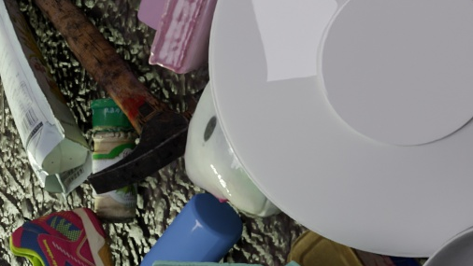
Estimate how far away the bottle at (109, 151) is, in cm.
75.2
